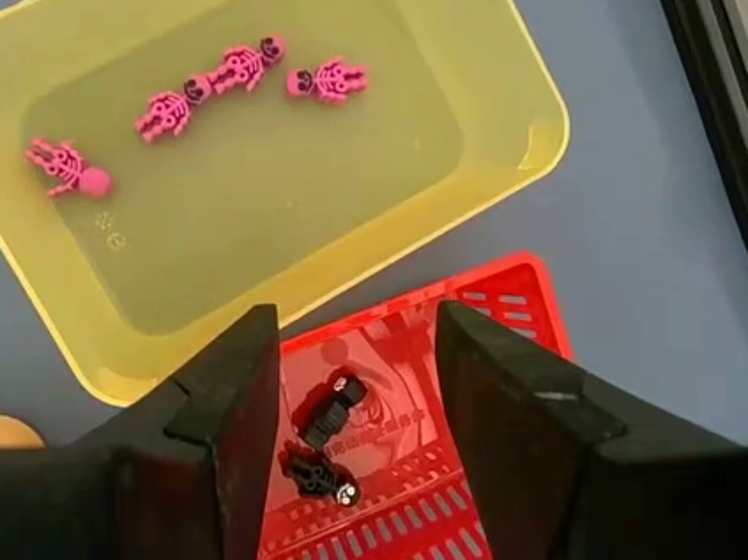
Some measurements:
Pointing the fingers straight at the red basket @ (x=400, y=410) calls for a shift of 3 centimetres to the right and 11 centimetres down.
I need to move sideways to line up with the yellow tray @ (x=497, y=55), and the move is 6 centimetres to the right.
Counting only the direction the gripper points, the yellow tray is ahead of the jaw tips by 13 centimetres.
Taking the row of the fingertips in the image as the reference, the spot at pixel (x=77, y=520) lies below it.
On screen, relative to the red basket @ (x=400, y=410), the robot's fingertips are higher.
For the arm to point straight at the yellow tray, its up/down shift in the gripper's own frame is 5 centimetres up.
